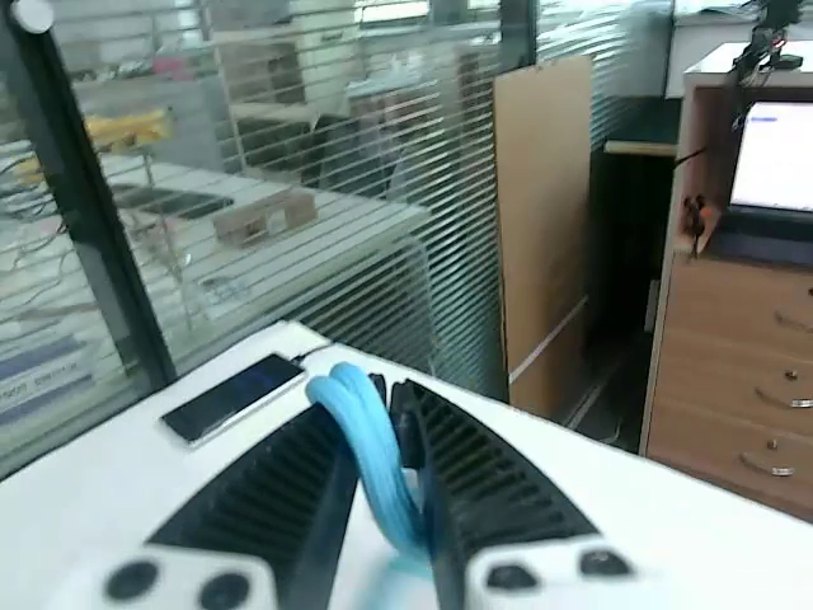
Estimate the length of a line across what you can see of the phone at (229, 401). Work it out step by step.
Actual size ≈ 14.9 cm
Edge pixels: (175, 433), (294, 365)
Size in the image = √((294 − 175)² + (433 − 365)²) = 137 px
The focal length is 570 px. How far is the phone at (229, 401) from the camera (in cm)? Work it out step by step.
Depth = focal length × actual size / size in the image = 570 × 14.9 / 137 = 62.0 cm
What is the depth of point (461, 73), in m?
1.029
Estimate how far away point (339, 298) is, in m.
0.936
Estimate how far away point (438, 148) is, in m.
1.029
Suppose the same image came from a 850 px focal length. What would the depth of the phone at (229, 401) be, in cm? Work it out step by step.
Depth = focal length × actual size / size in the image = 850 × 14.9 / 137 = 92.4 cm
